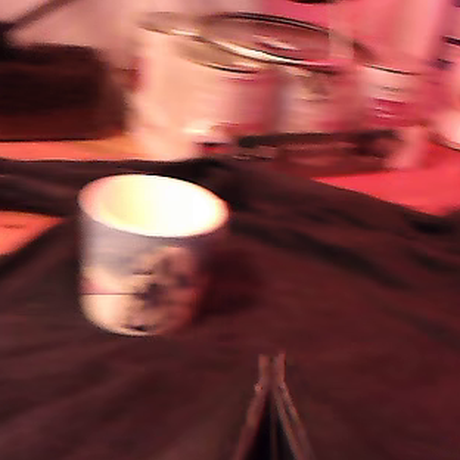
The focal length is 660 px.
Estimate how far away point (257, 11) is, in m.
0.801
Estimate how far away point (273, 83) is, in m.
0.633
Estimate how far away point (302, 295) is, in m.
0.501
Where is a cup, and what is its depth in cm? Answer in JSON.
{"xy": [136, 246], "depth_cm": 39.2}
